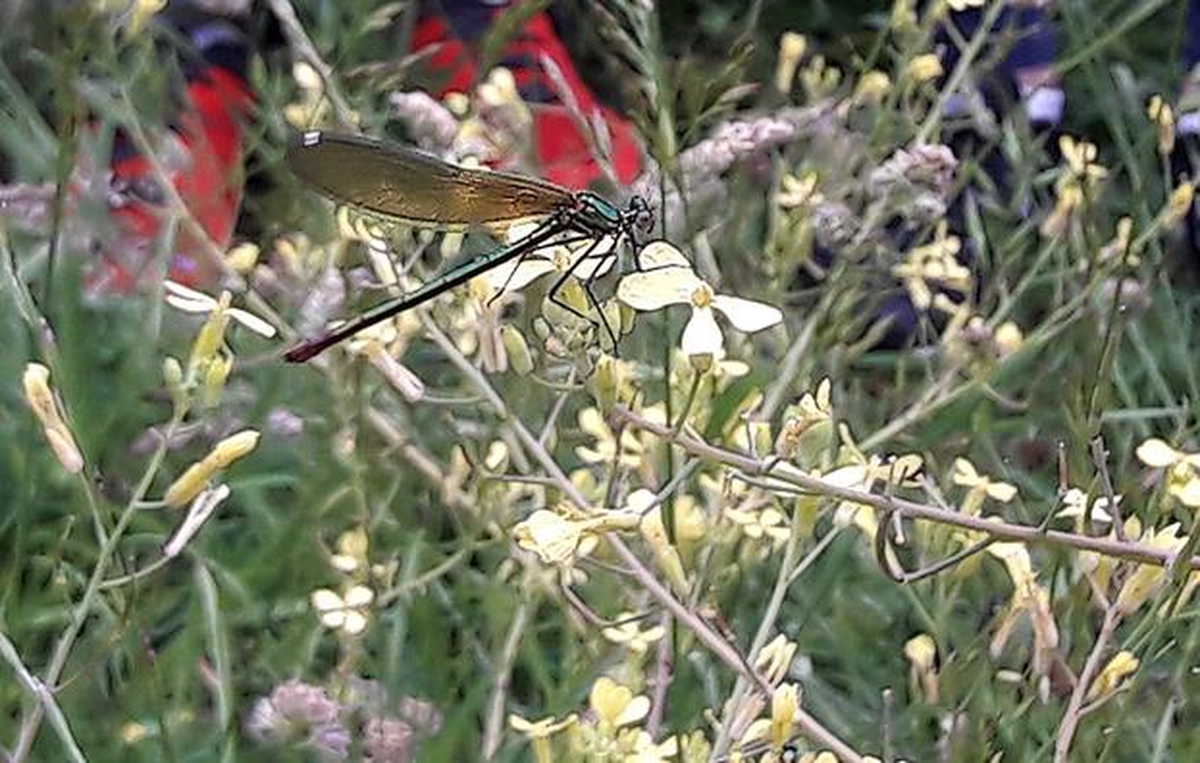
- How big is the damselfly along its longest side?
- about 4.6 centimetres
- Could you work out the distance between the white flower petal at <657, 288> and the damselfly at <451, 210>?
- about 5.9 centimetres
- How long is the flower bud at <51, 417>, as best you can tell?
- about 1.4 centimetres
